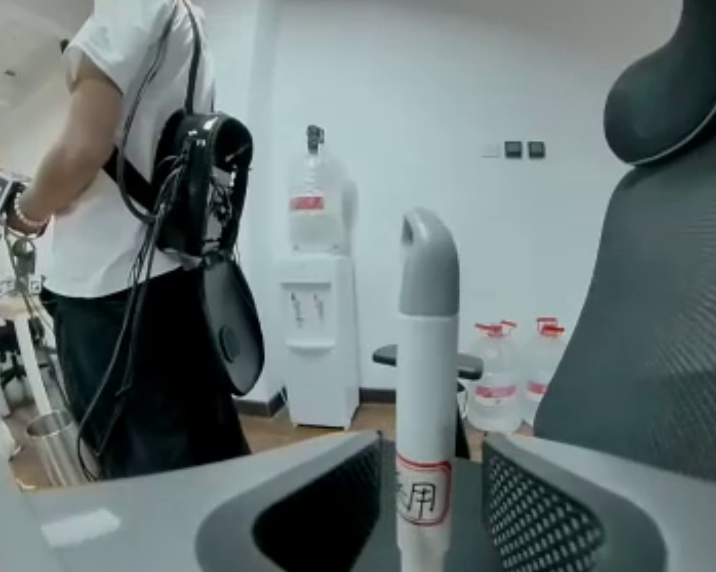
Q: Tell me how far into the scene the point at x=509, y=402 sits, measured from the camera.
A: about 1.24 m
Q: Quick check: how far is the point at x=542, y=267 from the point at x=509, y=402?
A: about 0.66 m
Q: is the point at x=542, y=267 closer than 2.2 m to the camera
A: yes
